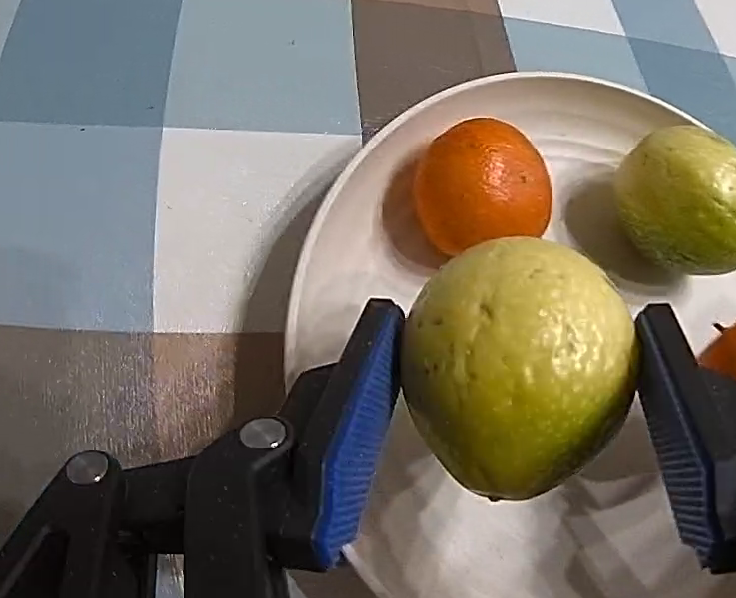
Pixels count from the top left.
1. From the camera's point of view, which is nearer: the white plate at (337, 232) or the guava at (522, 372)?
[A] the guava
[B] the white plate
A
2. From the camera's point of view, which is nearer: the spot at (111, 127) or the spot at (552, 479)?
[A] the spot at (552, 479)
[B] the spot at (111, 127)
A
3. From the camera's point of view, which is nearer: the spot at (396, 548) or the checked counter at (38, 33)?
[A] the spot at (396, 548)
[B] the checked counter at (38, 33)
A
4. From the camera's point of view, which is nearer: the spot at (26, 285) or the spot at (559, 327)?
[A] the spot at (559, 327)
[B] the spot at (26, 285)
A
